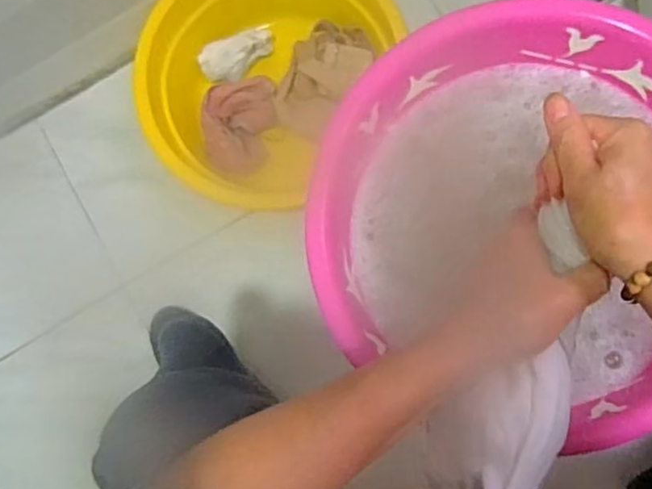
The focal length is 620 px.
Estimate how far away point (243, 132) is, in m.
0.901
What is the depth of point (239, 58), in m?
0.924
